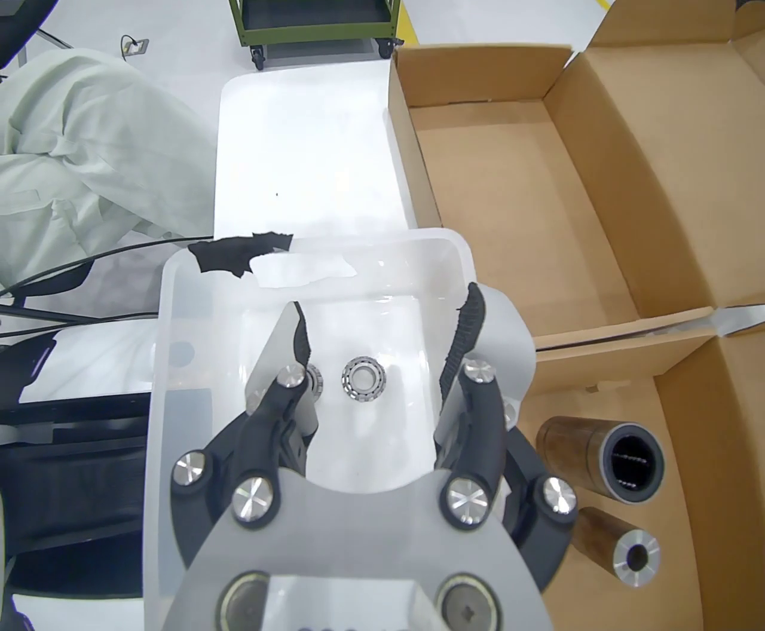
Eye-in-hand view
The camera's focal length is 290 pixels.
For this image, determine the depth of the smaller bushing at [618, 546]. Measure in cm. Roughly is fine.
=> 17 centimetres
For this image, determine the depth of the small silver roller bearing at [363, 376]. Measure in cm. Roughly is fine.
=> 25 centimetres
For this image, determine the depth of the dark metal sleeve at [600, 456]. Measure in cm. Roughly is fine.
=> 17 centimetres
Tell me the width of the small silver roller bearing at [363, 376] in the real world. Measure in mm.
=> 38 millimetres
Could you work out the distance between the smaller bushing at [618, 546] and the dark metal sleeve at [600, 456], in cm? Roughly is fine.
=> 7 centimetres
